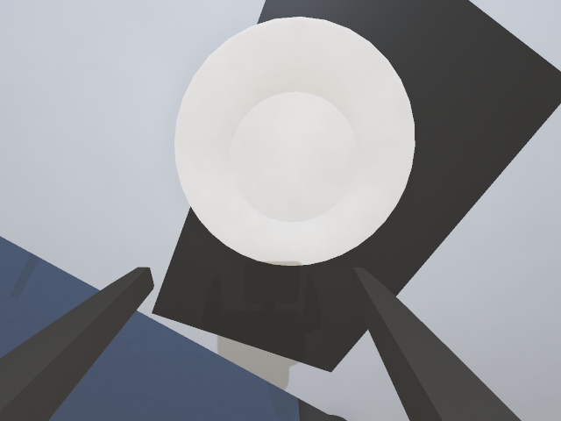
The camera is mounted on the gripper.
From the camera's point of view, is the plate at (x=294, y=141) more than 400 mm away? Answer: no
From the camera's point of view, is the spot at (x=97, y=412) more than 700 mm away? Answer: yes
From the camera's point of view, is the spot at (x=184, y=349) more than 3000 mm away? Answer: no
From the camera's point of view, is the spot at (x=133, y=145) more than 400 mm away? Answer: no
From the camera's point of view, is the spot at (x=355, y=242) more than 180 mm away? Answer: yes
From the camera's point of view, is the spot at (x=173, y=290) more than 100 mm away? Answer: yes
